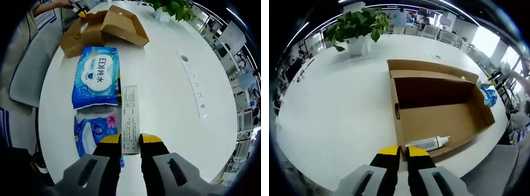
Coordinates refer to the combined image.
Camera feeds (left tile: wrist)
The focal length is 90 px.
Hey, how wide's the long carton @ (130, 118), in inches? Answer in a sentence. The span of the long carton @ (130, 118) from edge to edge is 1.0 inches.
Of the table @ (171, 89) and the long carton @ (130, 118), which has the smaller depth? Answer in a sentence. Measured from the camera, the closer of the table @ (171, 89) and the long carton @ (130, 118) is the long carton.
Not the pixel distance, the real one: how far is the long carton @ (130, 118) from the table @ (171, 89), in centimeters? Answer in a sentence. The Euclidean distance from the long carton @ (130, 118) to the table @ (171, 89) measures 17.3 centimeters.
